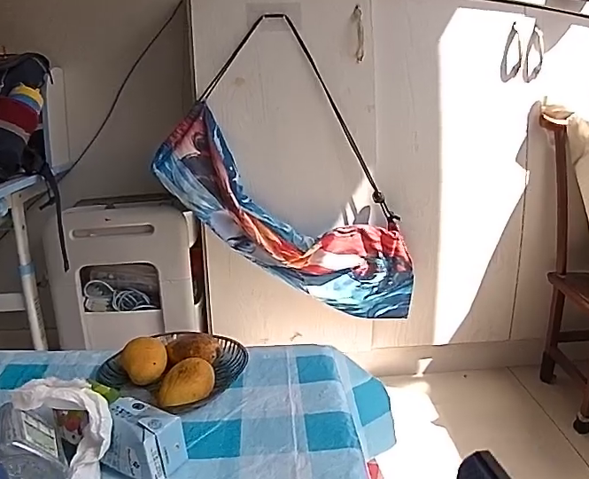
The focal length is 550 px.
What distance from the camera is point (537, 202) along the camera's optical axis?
4.214ft

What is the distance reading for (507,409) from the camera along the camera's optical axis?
46.86 inches

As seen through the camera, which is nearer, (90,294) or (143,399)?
(143,399)

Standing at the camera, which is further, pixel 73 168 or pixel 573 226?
pixel 73 168

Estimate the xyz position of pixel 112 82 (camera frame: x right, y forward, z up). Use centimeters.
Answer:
(-47.8, 137.5, 43.5)

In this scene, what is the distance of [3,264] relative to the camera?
1.407 m

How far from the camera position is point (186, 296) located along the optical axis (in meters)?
1.255

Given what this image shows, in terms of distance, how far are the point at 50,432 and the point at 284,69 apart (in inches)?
39.01

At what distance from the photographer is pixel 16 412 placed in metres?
0.334

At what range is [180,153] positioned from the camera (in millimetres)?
1151

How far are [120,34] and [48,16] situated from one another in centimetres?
22.5

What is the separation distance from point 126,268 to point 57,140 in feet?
1.231

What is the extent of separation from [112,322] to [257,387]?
2.839 ft

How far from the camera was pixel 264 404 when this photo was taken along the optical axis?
474 mm

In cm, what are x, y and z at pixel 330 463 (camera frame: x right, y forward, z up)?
(3.0, 38.0, -16.4)

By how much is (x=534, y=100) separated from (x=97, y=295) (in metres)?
1.177

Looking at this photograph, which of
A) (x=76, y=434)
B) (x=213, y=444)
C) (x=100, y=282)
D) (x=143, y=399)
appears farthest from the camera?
(x=100, y=282)

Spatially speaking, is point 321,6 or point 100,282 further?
point 100,282

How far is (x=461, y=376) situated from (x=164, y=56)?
114.9 centimetres

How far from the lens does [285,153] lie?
1205 millimetres

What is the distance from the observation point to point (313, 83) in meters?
1.182

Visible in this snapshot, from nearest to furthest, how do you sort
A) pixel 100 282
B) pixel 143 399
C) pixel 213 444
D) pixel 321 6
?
pixel 213 444
pixel 143 399
pixel 321 6
pixel 100 282

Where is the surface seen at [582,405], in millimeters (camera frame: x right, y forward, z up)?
(655, 1060, -345)
